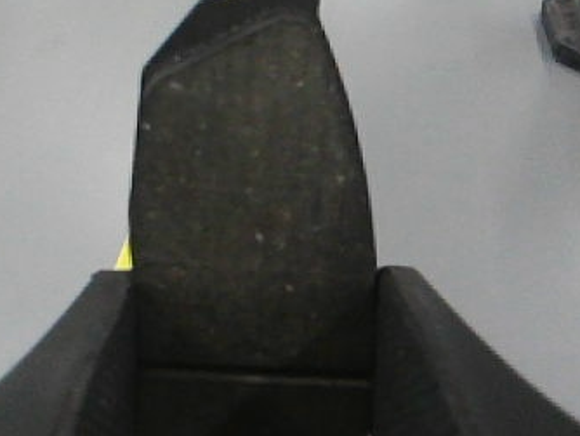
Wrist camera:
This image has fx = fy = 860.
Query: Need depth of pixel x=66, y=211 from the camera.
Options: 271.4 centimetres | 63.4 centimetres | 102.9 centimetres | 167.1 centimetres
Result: 167.1 centimetres
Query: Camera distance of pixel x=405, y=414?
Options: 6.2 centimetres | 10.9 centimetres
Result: 10.9 centimetres
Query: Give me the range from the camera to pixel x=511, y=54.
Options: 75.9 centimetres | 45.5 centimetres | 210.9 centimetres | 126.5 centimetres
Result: 210.9 centimetres
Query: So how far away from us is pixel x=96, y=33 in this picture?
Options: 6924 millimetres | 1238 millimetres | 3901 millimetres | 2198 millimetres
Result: 2198 millimetres
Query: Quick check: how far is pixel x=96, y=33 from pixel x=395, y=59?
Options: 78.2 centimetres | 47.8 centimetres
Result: 78.2 centimetres
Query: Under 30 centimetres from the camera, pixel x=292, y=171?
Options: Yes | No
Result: Yes
